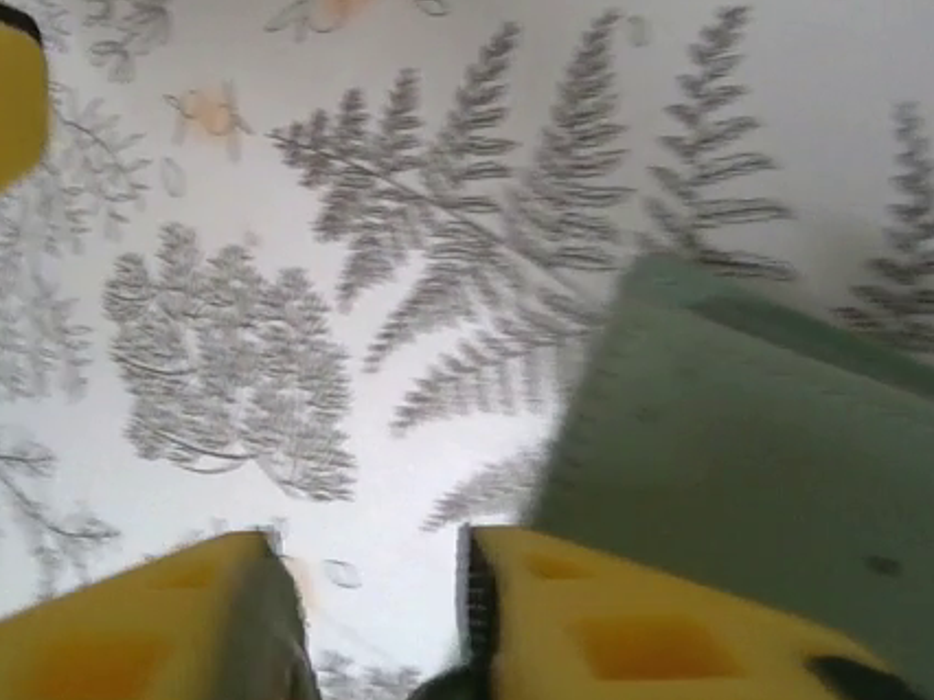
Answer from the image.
Figure out the distance from the fingertips to the card holder at (794, 461).
Answer:
7cm
